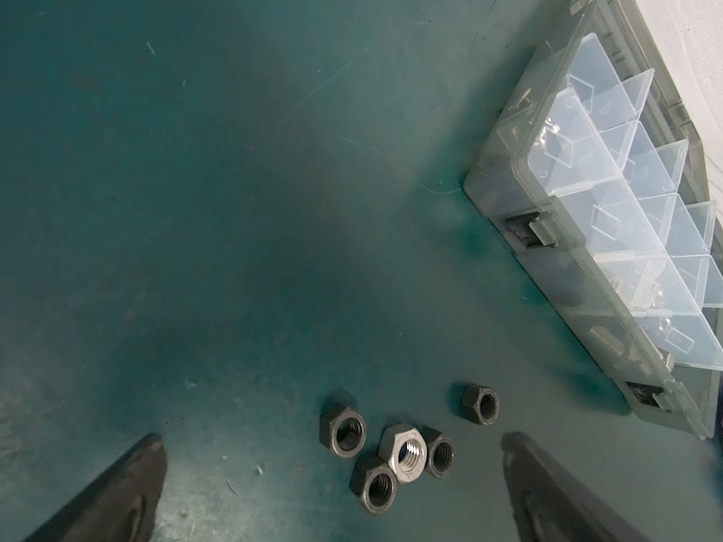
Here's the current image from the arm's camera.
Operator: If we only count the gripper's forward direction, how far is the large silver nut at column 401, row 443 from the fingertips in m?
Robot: That'd be 0.060 meters.
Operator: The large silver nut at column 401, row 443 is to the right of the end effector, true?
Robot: yes
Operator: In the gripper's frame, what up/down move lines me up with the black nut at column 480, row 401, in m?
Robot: Shift 0.086 meters down.
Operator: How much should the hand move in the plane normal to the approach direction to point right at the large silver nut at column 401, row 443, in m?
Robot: Move 0.037 meters right and 0.072 meters down.
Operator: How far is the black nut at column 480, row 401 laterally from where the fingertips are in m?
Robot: It's 0.096 meters right.
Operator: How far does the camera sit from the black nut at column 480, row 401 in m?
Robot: The depth is 0.221 meters.
